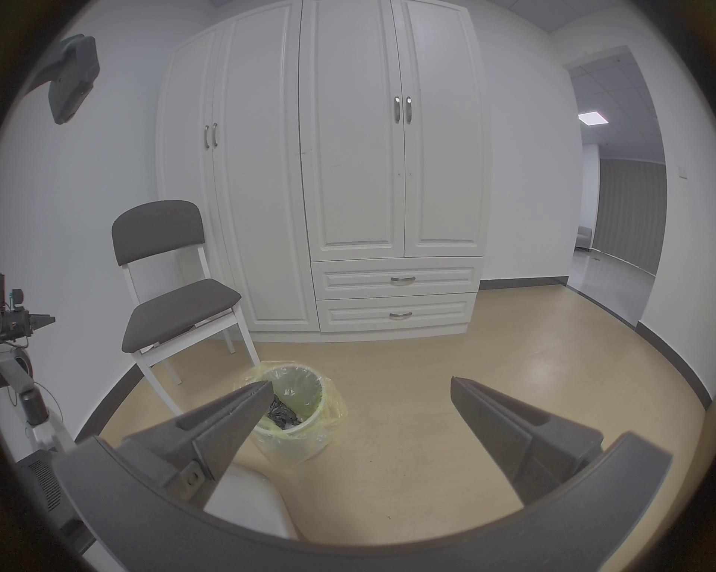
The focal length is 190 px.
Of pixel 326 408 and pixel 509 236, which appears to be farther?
pixel 509 236

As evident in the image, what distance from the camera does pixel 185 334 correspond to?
429 millimetres

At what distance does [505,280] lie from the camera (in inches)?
57.10

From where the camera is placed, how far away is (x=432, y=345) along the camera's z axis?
0.94 m

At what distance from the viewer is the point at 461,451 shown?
445mm

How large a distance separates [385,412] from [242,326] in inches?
22.91

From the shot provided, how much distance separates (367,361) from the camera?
2.832 ft

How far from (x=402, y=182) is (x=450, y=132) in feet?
1.00

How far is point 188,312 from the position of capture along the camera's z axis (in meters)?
0.43

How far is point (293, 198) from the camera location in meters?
0.70

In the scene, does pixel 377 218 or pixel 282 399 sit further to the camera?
pixel 377 218

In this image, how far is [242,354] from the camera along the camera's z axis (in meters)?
0.90

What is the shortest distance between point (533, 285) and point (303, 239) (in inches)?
81.55

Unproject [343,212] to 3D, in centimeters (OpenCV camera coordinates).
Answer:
(-5.8, -29.3, 73.4)

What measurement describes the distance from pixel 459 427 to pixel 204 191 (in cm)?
138.2

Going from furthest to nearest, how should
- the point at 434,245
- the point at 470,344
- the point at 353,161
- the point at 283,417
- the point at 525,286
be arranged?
the point at 525,286, the point at 470,344, the point at 434,245, the point at 353,161, the point at 283,417

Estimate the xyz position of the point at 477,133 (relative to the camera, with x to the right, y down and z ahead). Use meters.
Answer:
(0.501, -0.641, 0.594)

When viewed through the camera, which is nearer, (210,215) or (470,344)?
(210,215)

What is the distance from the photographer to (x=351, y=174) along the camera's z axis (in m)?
0.68

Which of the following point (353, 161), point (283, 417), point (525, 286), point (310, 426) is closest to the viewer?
point (310, 426)

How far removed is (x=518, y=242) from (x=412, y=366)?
1.42 m

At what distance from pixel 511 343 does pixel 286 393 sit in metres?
1.12

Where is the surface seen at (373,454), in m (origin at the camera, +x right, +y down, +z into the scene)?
(0.049, 0.516, 0.476)
